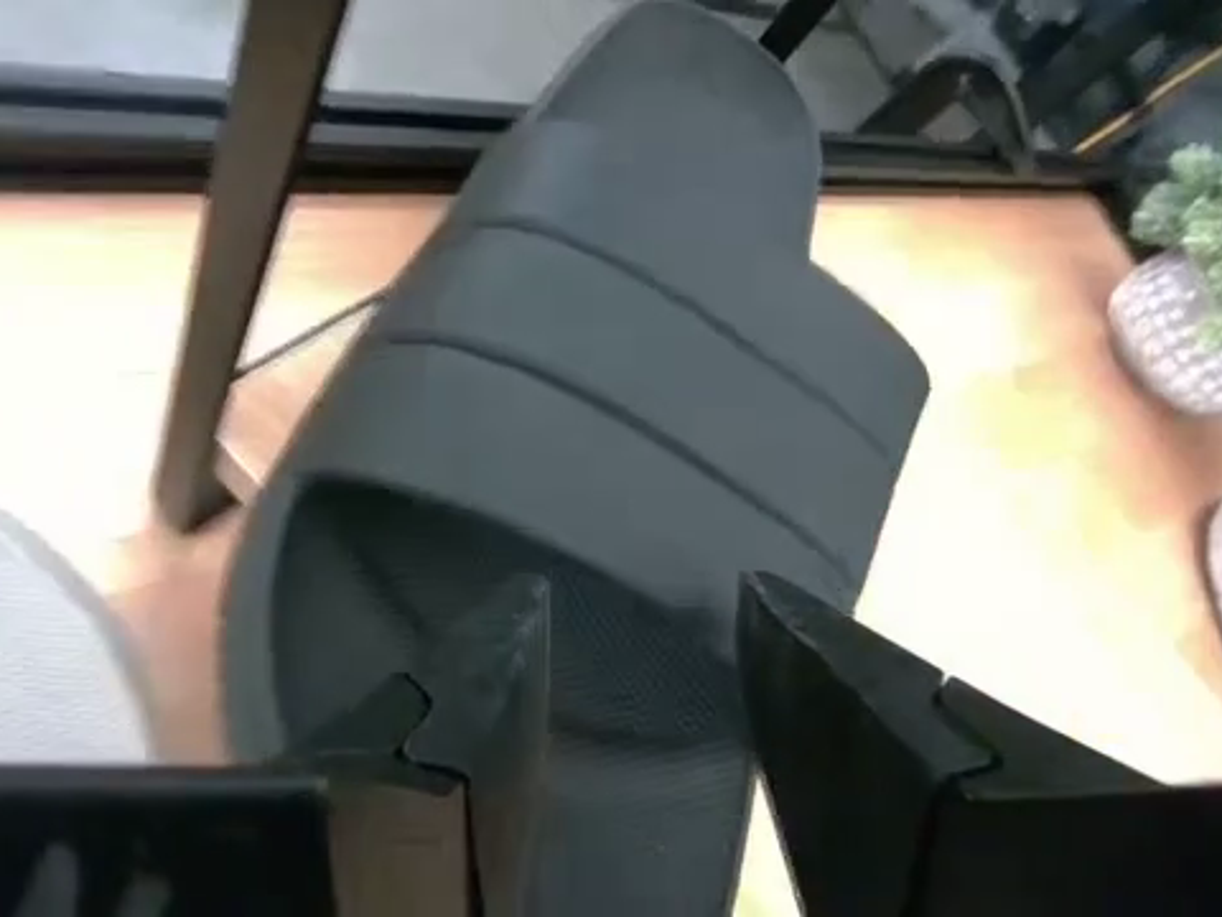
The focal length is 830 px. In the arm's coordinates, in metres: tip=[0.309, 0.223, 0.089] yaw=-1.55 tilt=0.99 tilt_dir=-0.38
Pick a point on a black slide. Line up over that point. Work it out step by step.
Black slide: pixel (612, 419)
Going straight down, the gripper lands at: (561, 649)
Offset right in the image ≈ -0.002 m
Offset up in the image ≈ 0.029 m
Image right, in the arm's axes = (cos(yaw), sin(yaw)) = (cos(-1.55), sin(-1.55)) = (0.021, -1.000)
Image up, in the arm's axes = (-sin(yaw), cos(yaw)) = (1.000, 0.021)
Move = offset right × image right + offset up × image up = -0.002 × (0.021, -1.000) + 0.029 × (1.000, 0.021) = (0.029, 0.003) m
Target = tip + move = (0.309, 0.223) + (0.029, 0.003) = (0.338, 0.226) m
Length of the move = √(0.029² + 0.003²) = 0.029 m
Already lined up (within 0.02 m)? 0.029 ≥ 0.02, so no
